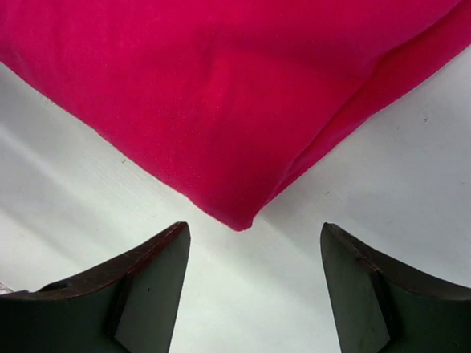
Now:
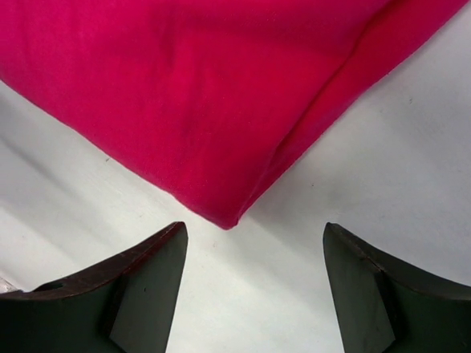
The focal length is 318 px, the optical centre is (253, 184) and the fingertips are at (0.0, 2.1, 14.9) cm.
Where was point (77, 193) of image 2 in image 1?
[86, 193]
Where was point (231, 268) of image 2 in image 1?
[237, 267]
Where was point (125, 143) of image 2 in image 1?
[149, 146]
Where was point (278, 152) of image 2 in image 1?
[296, 162]
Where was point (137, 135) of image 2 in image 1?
[162, 139]
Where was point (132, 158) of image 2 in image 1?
[154, 162]
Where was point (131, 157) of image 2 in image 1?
[153, 161]
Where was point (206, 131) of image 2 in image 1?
[232, 141]
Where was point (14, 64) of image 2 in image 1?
[42, 65]
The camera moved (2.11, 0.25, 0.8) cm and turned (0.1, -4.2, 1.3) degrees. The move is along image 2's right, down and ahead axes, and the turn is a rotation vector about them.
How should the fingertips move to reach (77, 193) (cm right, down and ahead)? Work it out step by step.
Same point in image 1: (86, 193)
Lens distortion: small
With the camera's turn undone = (86, 193) rotated by (-0.1, 4.2, -1.3) degrees = (115, 197)
Disparity in x = 115 - 77 = 38 px
Pixels from centre = 115 - 253 = -138 px
Depth = (focal length × move right - pixels from centre × move ahead) / disparity = (318 × 2.11 - (-138) × 0.8) / 38 = (670.98 - (-110.4)) / 38 = 781.38 / 38 = 20.6 cm
Right of the camera = (x - centre x) × depth / focal length = (77 - 253) × 20.6 / 318 = -11.4 cm
Down from the camera = (y - centre y) × depth / focal length = (193 - 184) × 20.6 / 318 = 0.6 cm
From the fingertips = (right, down, depth) - fingertips = (-11.4, 0.6, 20.6) - (0.0, 2.1, 14.9) = (-11.4, -1.5, 5.7) cm
Between the fingers? no
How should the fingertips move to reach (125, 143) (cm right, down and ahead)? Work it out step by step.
Same point in image 1: (149, 146)
Lens distortion: small
With the camera's turn undone = (149, 146) rotated by (-0.1, 4.2, -1.3) degrees = (173, 149)
Disparity in x = 173 - 125 = 48 px
Pixels from centre = 173 - 253 = -80 px
Depth = (focal length × move right - pixels from centre × move ahead) / disparity = (318 × 2.11 - (-80) × 0.8) / 48 = (670.98 - (-64)) / 48 = 734.98 / 48 = 15.3 cm
Right of the camera = (x - centre x) × depth / focal length = (125 - 253) × 15.3 / 318 = -6.2 cm
Down from the camera = (y - centre y) × depth / focal length = (143 - 184) × 15.3 / 318 = -2.0 cm
From the fingertips = (right, down, depth) - fingertips = (-6.2, -2.0, 15.3) - (0.0, 2.1, 14.9) = (-6.2, -4.1, 0.4) cm
Between the fingers? no
